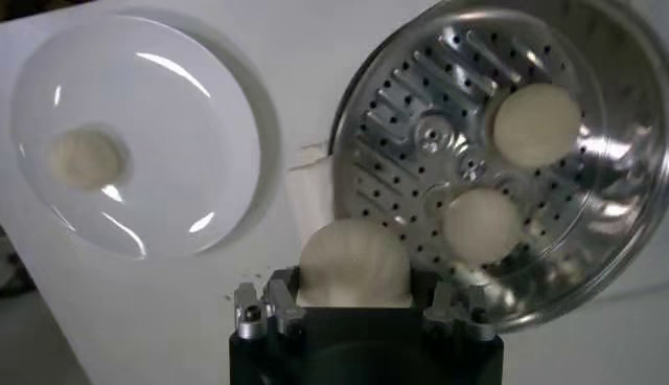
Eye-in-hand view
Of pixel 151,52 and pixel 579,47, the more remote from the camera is pixel 151,52.
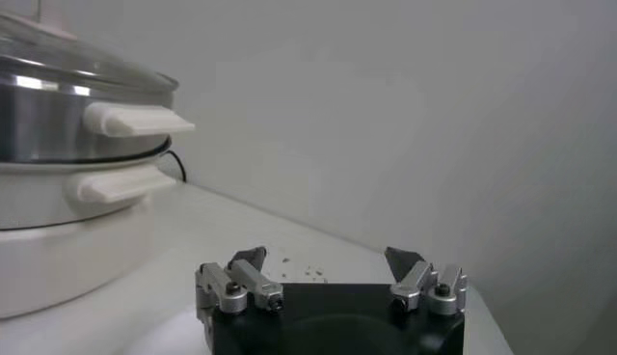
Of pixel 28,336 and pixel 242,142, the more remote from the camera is pixel 242,142.
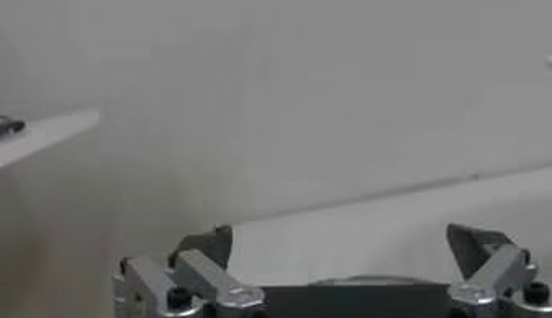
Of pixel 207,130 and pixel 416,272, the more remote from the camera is pixel 207,130.
